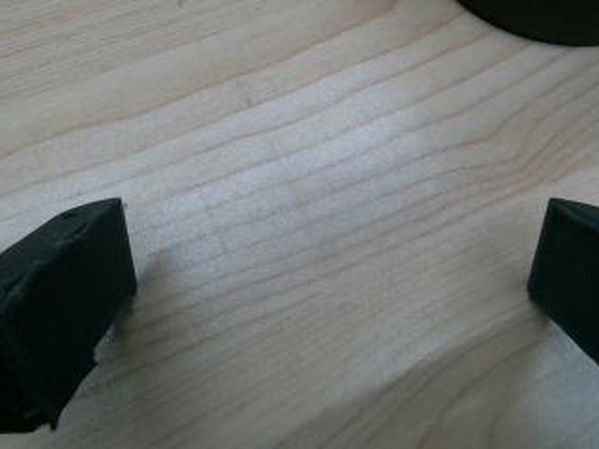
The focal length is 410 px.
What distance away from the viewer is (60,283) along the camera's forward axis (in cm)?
6.3

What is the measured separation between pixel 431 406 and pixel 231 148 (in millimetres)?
79

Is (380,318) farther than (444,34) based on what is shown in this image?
No

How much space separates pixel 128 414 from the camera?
85 millimetres

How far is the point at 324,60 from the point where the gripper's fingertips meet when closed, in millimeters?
52

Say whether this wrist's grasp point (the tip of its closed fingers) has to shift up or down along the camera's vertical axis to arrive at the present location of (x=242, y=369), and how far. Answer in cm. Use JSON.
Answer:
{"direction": "down", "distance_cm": 3.0}

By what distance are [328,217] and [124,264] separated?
0.157 ft

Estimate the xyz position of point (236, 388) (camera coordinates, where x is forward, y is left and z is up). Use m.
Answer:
(0.087, 0.013, -0.035)

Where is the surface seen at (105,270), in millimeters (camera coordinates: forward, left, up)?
(75, 36, -8)

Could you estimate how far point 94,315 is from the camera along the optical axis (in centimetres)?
7.1

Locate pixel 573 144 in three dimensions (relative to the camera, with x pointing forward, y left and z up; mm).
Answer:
(110, -75, 22)

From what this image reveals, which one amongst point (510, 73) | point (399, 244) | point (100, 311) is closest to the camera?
point (100, 311)

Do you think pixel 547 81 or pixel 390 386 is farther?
pixel 547 81

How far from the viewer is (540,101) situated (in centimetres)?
11.6

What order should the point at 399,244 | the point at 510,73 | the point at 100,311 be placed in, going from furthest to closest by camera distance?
the point at 510,73, the point at 399,244, the point at 100,311

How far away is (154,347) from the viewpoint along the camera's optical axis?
0.090 metres

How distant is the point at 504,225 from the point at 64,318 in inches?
3.82

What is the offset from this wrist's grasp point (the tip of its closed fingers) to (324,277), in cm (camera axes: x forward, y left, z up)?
(-1.5, 0.5, -1.1)

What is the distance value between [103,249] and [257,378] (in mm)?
41

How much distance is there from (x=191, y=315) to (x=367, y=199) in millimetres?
51

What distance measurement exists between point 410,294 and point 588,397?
0.043 m

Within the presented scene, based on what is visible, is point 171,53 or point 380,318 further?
point 171,53

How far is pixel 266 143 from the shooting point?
110 millimetres

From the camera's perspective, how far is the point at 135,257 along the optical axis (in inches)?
3.86

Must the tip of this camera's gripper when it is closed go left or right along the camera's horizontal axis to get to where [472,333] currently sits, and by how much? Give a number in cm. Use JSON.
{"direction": "right", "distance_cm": 2.8}

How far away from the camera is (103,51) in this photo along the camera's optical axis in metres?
0.122

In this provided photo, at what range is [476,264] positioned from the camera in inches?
3.83
